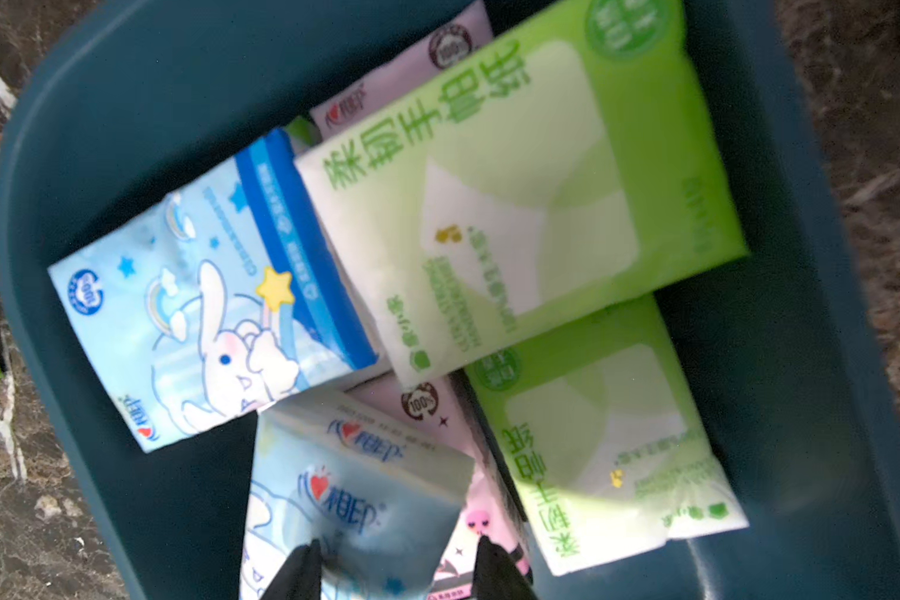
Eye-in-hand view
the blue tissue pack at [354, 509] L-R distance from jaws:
left by 1 centimetre
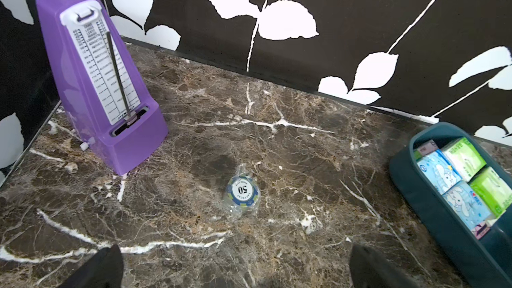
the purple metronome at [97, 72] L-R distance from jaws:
left by 14 centimetres
